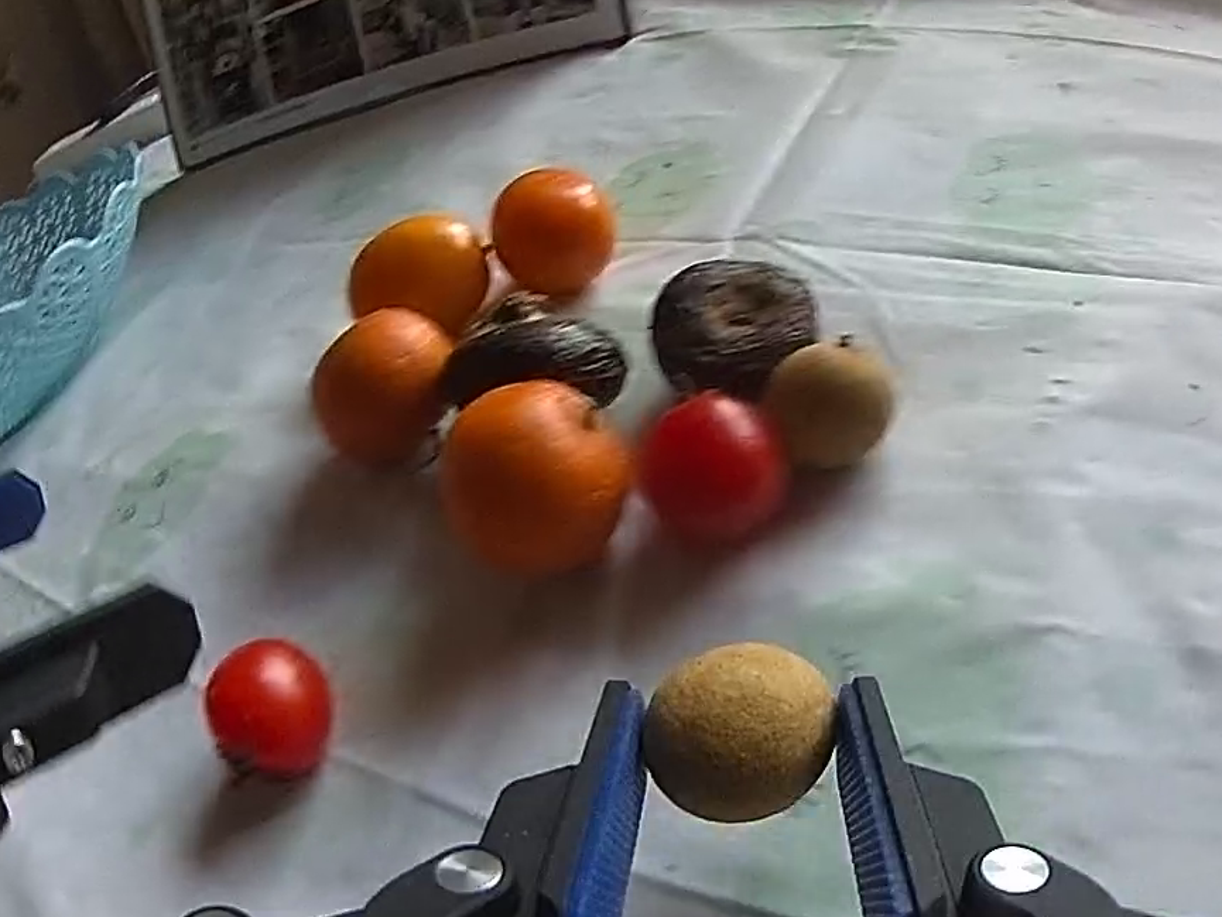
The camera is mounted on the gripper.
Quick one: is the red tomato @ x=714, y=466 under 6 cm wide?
yes
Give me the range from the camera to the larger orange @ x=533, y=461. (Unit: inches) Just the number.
6.1
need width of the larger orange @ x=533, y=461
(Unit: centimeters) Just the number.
3.7
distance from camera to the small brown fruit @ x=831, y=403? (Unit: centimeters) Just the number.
17.1
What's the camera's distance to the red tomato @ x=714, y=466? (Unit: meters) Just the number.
0.162
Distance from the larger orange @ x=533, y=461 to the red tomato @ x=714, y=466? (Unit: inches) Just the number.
1.3
